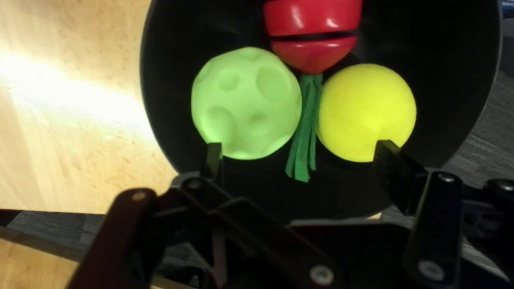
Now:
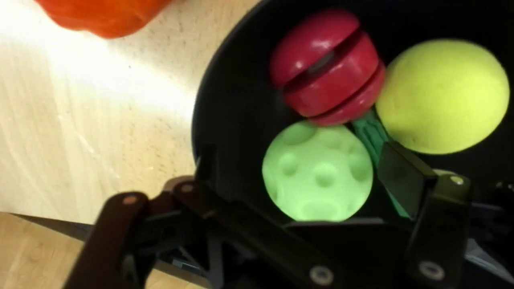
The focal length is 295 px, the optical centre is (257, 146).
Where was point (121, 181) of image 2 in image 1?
[80, 155]
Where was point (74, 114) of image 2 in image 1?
[23, 83]
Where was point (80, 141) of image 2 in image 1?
[33, 114]
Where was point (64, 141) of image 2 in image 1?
[17, 116]
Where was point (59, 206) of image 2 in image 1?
[21, 192]
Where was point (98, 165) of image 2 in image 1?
[54, 139]
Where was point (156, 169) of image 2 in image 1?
[113, 137]
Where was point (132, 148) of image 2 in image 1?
[86, 115]
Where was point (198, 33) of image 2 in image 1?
out of view
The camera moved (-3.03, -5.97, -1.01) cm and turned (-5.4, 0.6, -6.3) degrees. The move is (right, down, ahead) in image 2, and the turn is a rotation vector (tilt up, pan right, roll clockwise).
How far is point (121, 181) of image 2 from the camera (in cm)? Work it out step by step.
Match in image 1: (80, 155)
Lens distortion: small
With the camera's turn undone = (80, 155) rotated by (5.4, -0.6, 6.3) degrees = (77, 107)
Shift in y = 107 − 181 = -74 px
Pixels from centre = 107 − 146 = -39 px
Depth = (focal length × move down − pixels from centre × move ahead) ÷ shift = (295 × (-5.97) − (-39) × (-1.01)) ÷ (-74) = (-1761.15 − 39.39) ÷ (-74) = -1800.54 ÷ (-74) = 24.3 cm
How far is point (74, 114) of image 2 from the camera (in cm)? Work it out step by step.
Match in image 1: (23, 83)
Lens distortion: small
With the camera's turn undone = (23, 83) rotated by (5.4, -0.6, 6.3) degrees = (21, 26)
Shift in y = 26 − 114 = -88 px
Pixels from centre = 26 − 146 = -120 px
Depth = (focal length × move down − pixels from centre × move ahead) ÷ shift = (295 × (-5.97) − (-120) × (-1.01)) ÷ (-88) = (-1761.15 − 121.2) ÷ (-88) = -1882.35 ÷ (-88) = 21.4 cm
